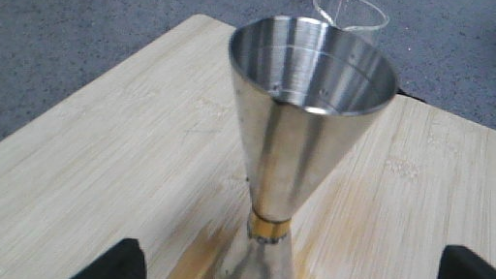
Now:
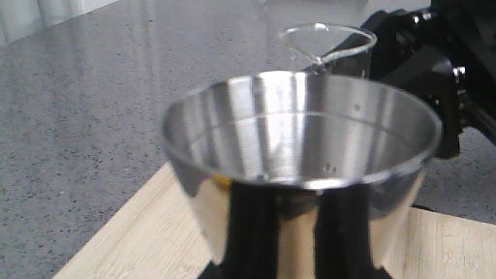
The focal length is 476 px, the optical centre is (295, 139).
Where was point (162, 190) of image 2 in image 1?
[186, 38]
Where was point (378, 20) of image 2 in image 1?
moved
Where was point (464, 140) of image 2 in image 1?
[469, 57]
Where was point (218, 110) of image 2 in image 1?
moved
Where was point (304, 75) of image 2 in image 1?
moved
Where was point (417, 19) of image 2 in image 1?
out of view
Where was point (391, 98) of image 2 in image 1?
moved
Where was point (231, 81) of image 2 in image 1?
moved
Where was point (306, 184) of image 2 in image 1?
moved
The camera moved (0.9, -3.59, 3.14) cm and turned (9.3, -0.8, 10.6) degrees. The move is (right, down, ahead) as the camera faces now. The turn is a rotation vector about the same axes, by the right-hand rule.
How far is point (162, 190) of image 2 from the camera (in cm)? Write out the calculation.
Same point in image 1: (186, 38)
Lens distortion: small
With the camera's turn undone = (186, 38) rotated by (-9.3, 0.8, -10.6) degrees = (185, 137)
Shift in y = 137 - 190 = -53 px
Pixels from centre = 137 - 139 = -2 px
Depth = (focal length * move down - pixels from centre * move ahead) / shift = (476 * (-3.59) - (-2) * 3.14) / (-53) = (-1708.84 - (-6.28)) / (-53) = -1702.56 / (-53) = 32.1 cm
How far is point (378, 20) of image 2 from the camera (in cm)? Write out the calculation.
Same point in image 1: it moved, so can't triangulate
Estimated depth ~ 26.9 cm
